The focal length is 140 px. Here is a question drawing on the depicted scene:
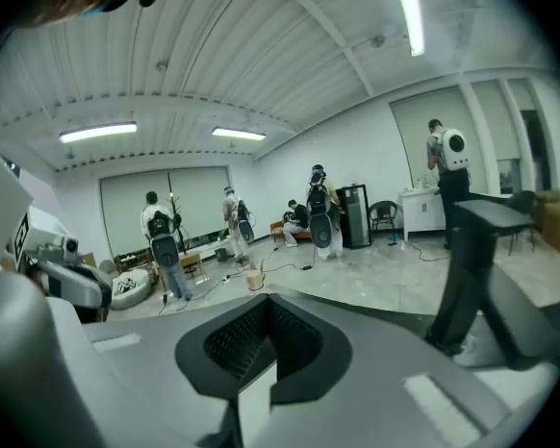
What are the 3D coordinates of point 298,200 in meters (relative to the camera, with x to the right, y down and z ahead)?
(0.509, -0.638, 3.903)

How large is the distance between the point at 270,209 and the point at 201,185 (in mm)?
2222

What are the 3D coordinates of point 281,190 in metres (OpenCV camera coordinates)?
(0.046, -0.979, 4.236)

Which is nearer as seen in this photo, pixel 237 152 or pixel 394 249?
pixel 394 249

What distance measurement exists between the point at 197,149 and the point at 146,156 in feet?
4.255

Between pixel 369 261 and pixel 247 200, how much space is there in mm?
3721

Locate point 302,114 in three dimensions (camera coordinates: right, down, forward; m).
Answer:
(0.521, -2.422, 2.795)

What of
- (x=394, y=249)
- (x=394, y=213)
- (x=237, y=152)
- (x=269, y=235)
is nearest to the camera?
(x=394, y=249)

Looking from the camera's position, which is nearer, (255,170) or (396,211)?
(396,211)

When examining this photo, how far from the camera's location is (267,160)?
4.357 metres

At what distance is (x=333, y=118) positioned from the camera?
274.8cm

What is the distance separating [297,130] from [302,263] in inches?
120.11

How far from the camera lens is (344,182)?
296.8cm

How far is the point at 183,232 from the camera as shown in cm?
337.4

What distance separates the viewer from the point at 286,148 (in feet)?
12.435

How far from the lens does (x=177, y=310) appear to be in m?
1.415

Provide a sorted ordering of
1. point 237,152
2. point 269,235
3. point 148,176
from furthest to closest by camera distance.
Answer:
point 269,235, point 237,152, point 148,176

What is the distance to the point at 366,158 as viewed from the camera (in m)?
2.554

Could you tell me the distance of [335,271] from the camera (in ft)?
5.733

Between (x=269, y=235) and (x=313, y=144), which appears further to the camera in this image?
(x=269, y=235)

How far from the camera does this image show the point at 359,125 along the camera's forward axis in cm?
245.2

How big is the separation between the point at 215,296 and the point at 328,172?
3.253 metres

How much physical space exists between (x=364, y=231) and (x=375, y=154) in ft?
5.081
